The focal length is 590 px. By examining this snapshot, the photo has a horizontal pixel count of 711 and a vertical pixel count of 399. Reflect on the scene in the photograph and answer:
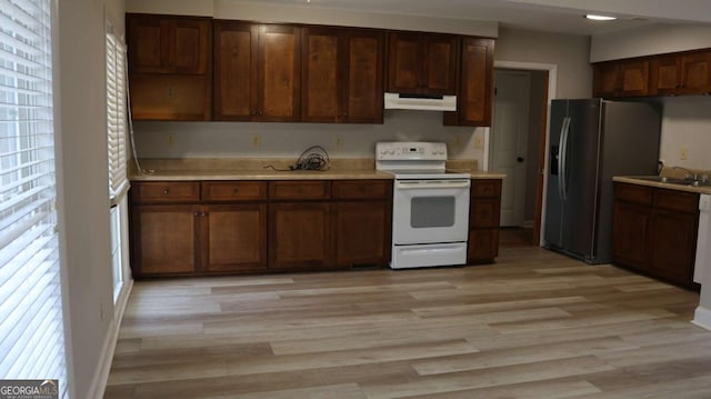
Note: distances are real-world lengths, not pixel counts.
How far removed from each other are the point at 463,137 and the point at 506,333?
280 cm

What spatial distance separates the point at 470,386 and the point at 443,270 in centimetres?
244

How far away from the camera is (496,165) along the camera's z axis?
7.65 metres

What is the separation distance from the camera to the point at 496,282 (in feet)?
16.6

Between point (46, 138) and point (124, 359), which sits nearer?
point (46, 138)

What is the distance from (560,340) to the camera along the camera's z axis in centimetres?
373

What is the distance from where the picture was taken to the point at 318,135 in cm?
568

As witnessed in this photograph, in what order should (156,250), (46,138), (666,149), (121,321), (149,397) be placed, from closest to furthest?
(46,138) < (149,397) < (121,321) < (156,250) < (666,149)

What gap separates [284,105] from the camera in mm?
5246

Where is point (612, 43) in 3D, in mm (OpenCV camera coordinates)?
(2722, -1646, 6203)

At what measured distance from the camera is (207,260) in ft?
16.2

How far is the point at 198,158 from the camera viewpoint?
5383 mm

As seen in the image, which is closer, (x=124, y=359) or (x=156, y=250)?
(x=124, y=359)

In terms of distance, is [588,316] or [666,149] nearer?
[588,316]

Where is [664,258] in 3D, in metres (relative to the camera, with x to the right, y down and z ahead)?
(2.74, 0.52, 5.19)

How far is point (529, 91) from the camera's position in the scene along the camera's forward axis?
7.66m

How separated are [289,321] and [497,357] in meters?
1.38

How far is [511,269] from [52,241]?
441 centimetres

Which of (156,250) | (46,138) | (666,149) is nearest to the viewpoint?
(46,138)

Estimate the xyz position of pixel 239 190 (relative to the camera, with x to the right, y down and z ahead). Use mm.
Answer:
(-980, -75, 4949)

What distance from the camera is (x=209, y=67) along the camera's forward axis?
5.00 metres

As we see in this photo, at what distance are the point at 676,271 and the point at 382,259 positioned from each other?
2552 mm

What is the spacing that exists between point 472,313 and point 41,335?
3.05m
